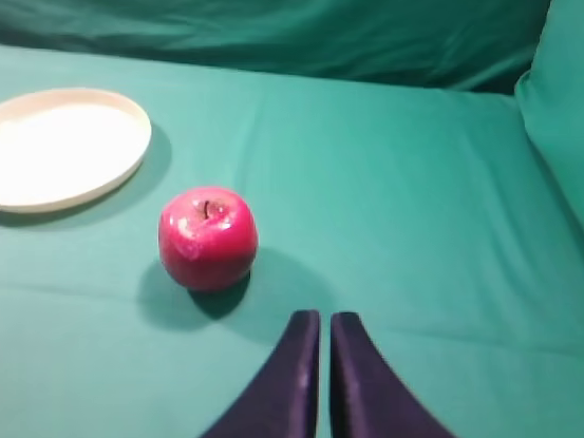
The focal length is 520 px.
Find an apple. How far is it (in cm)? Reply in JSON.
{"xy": [208, 237], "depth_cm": 37.5}
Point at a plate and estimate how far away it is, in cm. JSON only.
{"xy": [60, 147], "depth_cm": 53.9}
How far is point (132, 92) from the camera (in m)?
0.62
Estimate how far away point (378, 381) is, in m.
0.09
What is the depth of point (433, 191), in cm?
51.8
